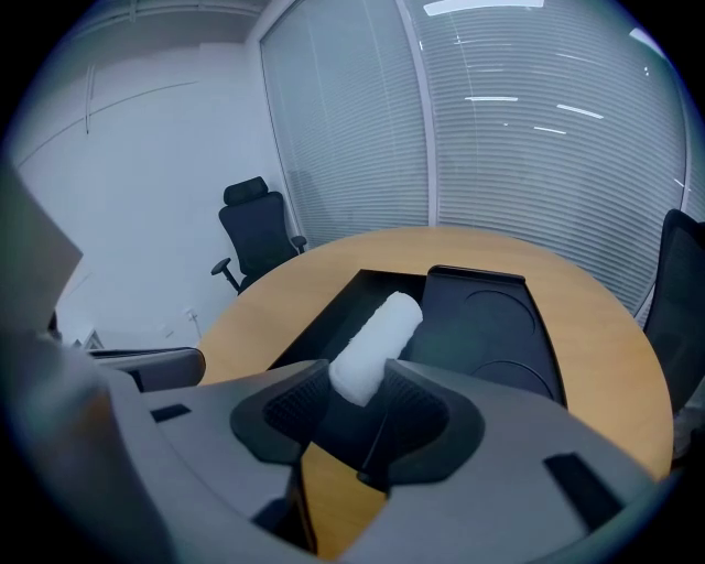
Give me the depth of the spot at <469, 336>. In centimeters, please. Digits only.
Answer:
13.0
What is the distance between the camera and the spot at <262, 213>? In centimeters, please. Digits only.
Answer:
110.4
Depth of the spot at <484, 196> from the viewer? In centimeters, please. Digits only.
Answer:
48.0
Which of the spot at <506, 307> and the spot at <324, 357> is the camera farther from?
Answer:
spot at <324, 357>
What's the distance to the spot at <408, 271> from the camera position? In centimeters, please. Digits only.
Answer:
36.6
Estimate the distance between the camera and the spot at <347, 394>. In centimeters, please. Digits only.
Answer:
9.1
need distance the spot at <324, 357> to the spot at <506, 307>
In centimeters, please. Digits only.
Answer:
22.6
